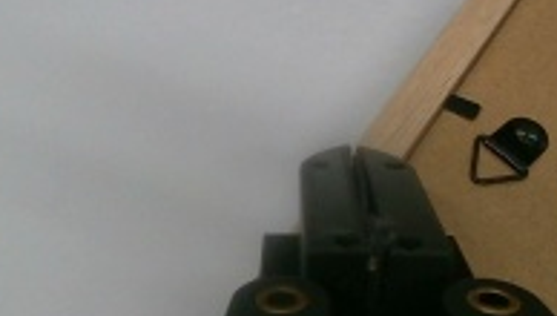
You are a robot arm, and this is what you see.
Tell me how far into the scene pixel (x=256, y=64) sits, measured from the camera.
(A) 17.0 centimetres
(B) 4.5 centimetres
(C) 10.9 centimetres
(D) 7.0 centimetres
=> A
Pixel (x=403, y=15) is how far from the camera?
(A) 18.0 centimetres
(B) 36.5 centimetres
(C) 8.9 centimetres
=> A
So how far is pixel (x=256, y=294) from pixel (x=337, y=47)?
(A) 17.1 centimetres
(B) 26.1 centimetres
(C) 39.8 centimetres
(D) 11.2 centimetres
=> D
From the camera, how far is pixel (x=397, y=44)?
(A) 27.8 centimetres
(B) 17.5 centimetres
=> B
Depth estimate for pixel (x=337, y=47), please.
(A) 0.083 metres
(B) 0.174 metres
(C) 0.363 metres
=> B
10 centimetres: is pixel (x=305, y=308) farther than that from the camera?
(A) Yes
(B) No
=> B
